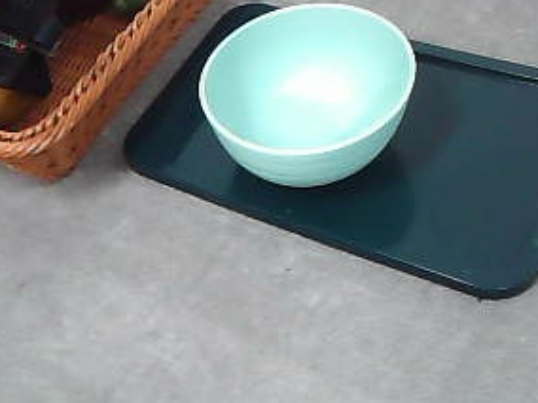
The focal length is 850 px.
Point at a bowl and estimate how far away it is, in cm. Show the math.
Pixel: (305, 87)
Edge pixels: (226, 147), (401, 31)
Apparent size = √((401 - 226)² + (147 - 31)²) = 210 px
Actual size ≈ 12.2 cm
Distance = focal length · actual size / apparent size = 850 · 12.2 / 210 = 49.4 cm
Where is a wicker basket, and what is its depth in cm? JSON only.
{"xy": [108, 53], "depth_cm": 52.8}
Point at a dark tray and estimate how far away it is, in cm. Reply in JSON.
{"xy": [474, 188], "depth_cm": 48.8}
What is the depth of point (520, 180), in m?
0.485
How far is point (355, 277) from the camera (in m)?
0.474
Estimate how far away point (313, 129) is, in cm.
53.2
